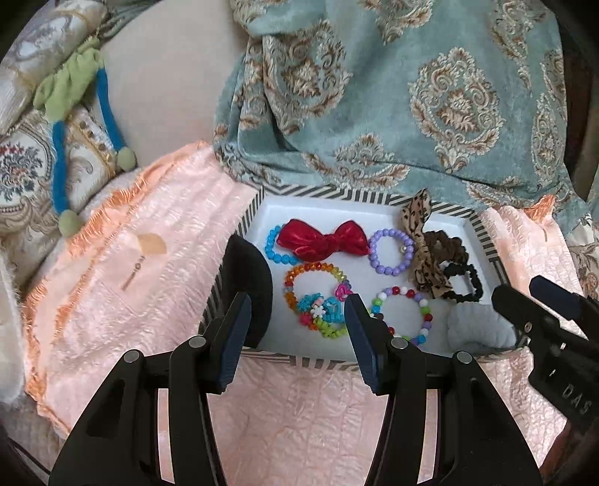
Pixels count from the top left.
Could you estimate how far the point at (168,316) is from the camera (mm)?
It's about 192 millimeters away.
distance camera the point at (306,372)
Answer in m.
0.179 meters, roughly.
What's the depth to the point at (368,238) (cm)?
Roughly 28.6 centimeters.
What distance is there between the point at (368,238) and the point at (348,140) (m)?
The distance is about 0.207 meters.
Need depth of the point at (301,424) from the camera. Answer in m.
That's 0.145 meters.
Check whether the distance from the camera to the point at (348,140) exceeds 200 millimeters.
Yes
